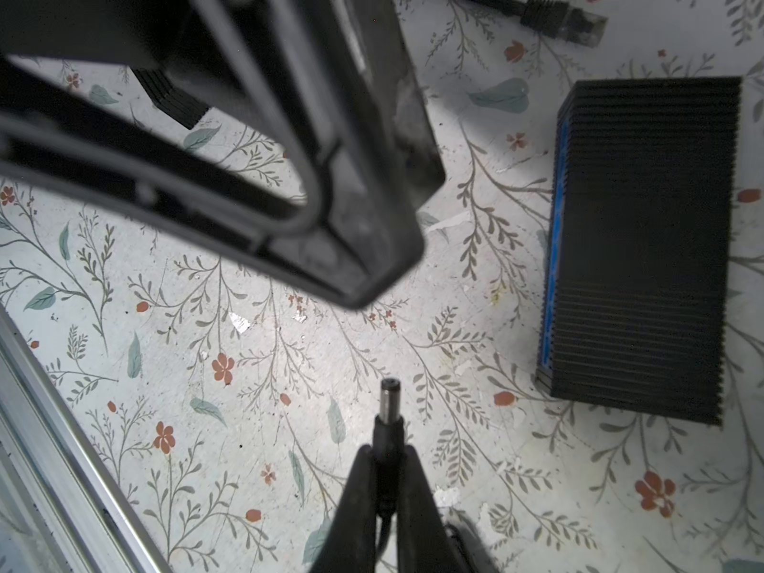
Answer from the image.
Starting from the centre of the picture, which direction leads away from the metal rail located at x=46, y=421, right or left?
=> right
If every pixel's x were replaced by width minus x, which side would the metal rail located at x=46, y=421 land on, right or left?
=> right
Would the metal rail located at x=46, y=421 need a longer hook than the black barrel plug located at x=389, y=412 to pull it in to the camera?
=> yes
